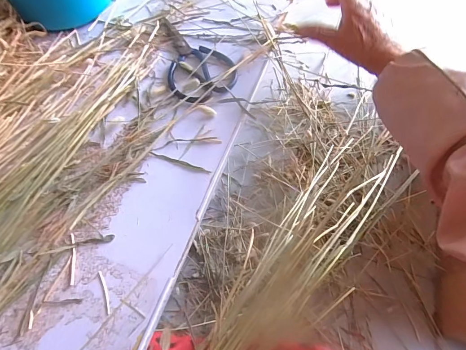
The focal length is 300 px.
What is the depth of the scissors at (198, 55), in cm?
46.0
